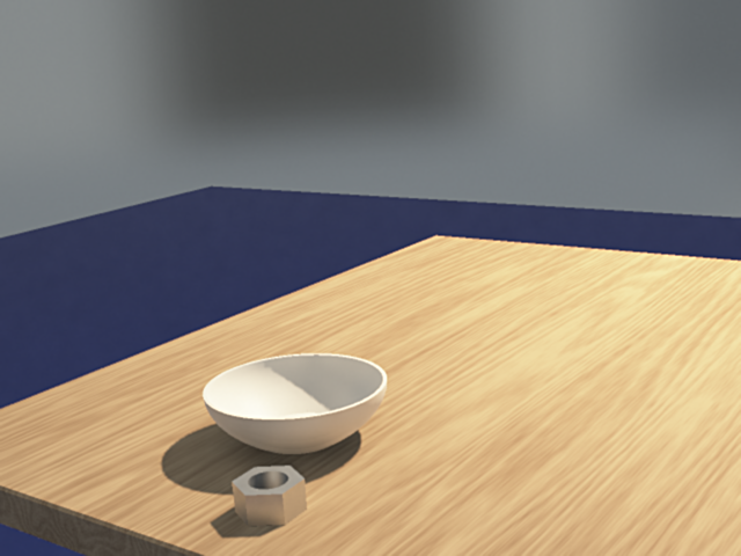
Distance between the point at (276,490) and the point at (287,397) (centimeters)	17.1
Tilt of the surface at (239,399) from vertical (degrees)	40
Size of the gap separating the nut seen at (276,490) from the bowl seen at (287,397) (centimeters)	3.1
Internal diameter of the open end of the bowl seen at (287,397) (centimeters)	12.5
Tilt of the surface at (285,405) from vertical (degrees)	54
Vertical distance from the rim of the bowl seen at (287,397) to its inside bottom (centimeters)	3.6
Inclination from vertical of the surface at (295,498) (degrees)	0
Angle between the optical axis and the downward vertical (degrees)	76
